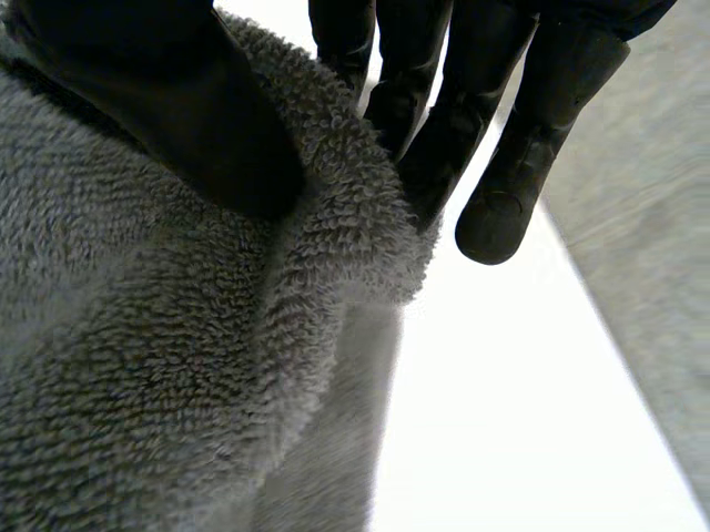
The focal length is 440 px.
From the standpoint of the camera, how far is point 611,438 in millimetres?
391

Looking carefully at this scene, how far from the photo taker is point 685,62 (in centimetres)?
51.5

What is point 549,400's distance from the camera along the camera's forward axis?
0.35 m

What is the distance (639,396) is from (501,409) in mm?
303

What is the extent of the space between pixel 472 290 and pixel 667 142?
1.188ft

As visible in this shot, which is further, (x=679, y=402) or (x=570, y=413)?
(x=679, y=402)

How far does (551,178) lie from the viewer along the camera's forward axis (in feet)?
2.02

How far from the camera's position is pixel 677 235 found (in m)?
0.50

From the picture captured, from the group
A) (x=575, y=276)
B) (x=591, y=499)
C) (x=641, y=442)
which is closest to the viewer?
(x=591, y=499)

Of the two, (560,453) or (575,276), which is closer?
(560,453)

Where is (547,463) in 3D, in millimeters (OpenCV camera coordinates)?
(137, 141, 302)

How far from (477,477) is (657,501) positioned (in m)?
0.26

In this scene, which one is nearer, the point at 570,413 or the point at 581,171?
the point at 570,413

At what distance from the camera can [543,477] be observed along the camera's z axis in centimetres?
29.1

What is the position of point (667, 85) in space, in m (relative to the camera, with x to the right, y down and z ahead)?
(0.383, -0.214, 0.525)

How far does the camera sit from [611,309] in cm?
53.7

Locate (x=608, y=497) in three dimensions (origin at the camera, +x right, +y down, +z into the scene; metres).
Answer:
(0.200, 0.183, 0.336)

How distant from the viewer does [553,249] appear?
1.799ft

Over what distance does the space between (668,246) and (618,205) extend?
7.7 cm

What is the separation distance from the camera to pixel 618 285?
0.54m

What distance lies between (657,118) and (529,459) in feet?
1.52

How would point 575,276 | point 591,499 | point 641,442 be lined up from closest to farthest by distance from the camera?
point 591,499, point 641,442, point 575,276

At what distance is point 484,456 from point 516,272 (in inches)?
8.82
